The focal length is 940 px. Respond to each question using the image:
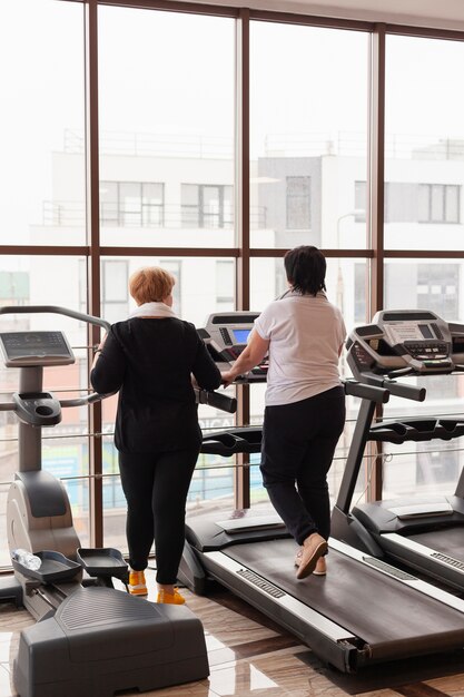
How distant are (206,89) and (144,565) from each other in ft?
9.45

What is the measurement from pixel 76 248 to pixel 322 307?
5.86 feet

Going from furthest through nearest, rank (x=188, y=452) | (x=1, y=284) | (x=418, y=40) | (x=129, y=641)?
(x=418, y=40), (x=1, y=284), (x=188, y=452), (x=129, y=641)

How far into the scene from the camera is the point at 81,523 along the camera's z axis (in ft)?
18.3

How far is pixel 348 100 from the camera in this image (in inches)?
238

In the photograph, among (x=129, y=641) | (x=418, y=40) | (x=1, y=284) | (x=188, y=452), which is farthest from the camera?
(x=418, y=40)

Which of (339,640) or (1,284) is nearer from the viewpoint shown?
(339,640)

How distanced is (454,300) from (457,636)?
2.99 meters

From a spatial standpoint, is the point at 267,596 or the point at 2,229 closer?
the point at 267,596

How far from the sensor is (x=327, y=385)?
4.25 meters

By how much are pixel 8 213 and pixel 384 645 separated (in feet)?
10.1

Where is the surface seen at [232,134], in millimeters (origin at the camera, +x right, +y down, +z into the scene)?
(0, -1314, 5766)

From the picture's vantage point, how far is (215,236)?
575 cm

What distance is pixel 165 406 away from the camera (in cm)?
412

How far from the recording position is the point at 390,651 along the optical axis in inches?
144

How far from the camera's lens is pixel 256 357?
14.3 ft

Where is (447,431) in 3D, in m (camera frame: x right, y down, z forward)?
(1.22, 0.47, 5.33)

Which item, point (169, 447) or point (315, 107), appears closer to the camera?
point (169, 447)

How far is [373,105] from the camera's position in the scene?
6.05m

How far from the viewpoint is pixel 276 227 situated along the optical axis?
590 centimetres

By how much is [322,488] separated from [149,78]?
8.77 feet

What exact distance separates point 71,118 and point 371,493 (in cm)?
305

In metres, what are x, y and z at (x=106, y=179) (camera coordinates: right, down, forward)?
(-0.73, -0.98, 5.46)
